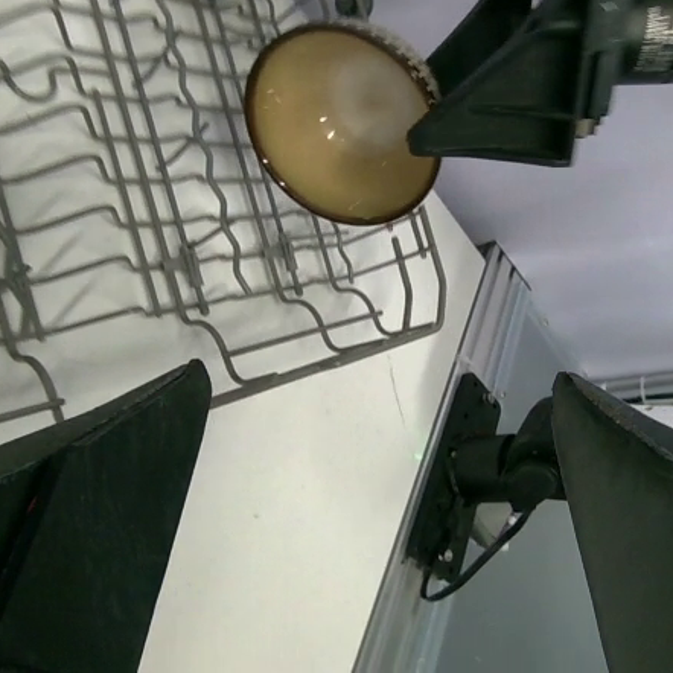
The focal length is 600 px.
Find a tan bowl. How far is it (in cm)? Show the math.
Pixel: (335, 90)
Endpoints: (337, 24), (346, 223)
Apparent size = √((346 − 337)² + (223 − 24)²) = 199 px
Actual size ≈ 10.6 cm
Distance from the camera = focal length × actual size / apparent size = 600 × 10.6 / 199 = 32.0 cm
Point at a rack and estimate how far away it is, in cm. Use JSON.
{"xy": [133, 245], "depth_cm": 37.6}
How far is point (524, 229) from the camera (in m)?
0.71
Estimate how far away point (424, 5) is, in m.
0.55
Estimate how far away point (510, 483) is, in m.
0.50
